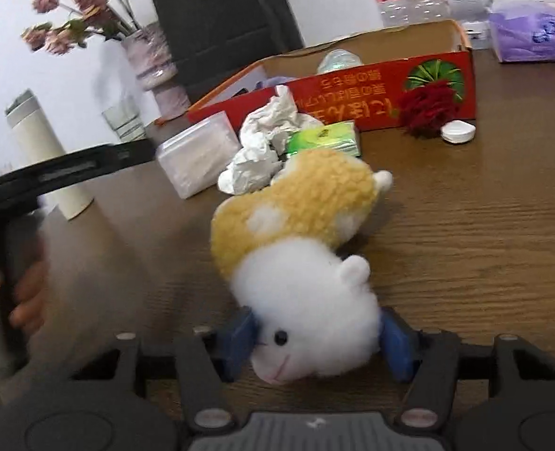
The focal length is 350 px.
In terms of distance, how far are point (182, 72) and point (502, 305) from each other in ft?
2.437

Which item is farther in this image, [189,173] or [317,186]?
[189,173]

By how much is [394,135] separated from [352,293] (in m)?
0.238

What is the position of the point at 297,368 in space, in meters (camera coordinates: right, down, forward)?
(0.006, 0.051, 0.117)

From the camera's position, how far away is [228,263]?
15.9 centimetres

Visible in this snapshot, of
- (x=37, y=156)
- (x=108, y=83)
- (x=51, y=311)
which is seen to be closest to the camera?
(x=51, y=311)

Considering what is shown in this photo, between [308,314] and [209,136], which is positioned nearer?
[308,314]

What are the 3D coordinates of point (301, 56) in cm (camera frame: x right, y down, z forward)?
(3.3, -27.5, 52.4)

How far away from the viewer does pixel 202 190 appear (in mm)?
362

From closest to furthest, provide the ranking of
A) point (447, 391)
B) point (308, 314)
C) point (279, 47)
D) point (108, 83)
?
1. point (447, 391)
2. point (308, 314)
3. point (279, 47)
4. point (108, 83)

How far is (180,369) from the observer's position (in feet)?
0.248

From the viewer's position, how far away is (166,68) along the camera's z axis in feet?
2.340

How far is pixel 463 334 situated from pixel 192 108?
1.274ft

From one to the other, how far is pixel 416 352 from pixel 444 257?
0.362 ft

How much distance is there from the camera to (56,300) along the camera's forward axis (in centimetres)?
32.5

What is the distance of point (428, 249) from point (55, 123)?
4.802 feet

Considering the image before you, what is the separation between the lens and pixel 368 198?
0.618ft

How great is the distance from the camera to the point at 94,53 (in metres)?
0.887

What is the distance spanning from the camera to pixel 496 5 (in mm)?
459

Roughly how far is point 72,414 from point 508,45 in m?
0.552

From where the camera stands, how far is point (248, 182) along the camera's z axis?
309mm

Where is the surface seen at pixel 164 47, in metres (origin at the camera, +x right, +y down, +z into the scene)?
(-0.264, -0.397, 0.693)

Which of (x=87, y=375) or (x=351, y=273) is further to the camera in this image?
(x=351, y=273)
